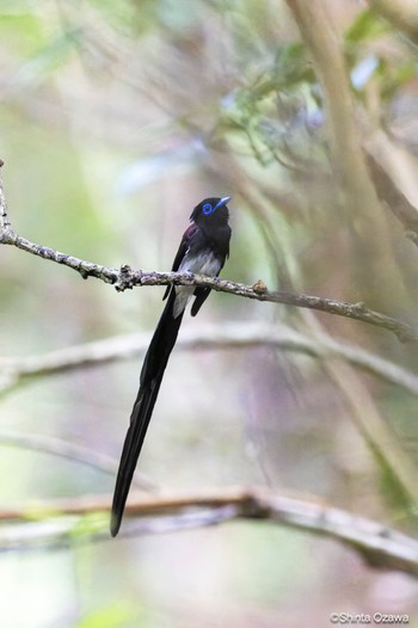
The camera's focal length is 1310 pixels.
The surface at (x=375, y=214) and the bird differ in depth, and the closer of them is the surface at (x=375, y=214).
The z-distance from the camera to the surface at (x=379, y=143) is 1.35 meters.
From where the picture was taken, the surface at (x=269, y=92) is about 1.49 meters away.
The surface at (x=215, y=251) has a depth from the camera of 1.44 meters.
